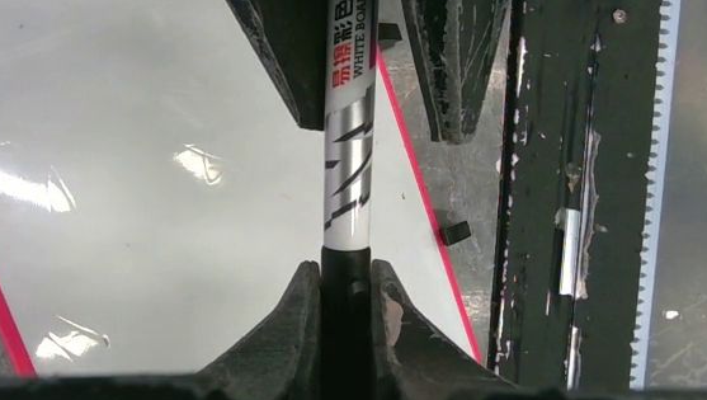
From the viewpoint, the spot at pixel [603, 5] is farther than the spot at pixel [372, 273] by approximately 296 millimetres.
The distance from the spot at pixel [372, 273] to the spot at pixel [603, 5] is 392 millimetres.
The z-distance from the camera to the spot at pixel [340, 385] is 114 millimetres.
